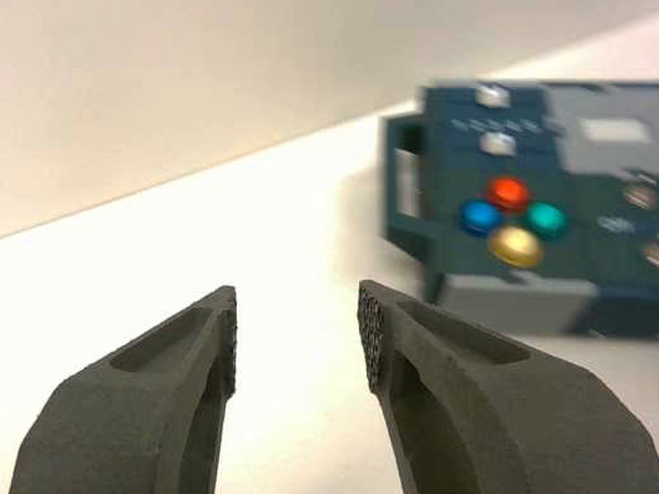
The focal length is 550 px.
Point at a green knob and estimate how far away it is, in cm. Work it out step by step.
Position in the image: (547, 221)
Opposite edges: (528, 208), (562, 231)
Span in pixels = sqrt((562 - 528)^2 + (231 - 208)^2) = 41 px
Actual span ≈ 2.9 cm
Depth = focal length * actual span / span in pixels = 550 * 2.9 / 41 = 38.9 cm
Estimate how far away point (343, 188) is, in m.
0.561
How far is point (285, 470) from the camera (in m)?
0.414
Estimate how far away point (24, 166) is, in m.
0.506
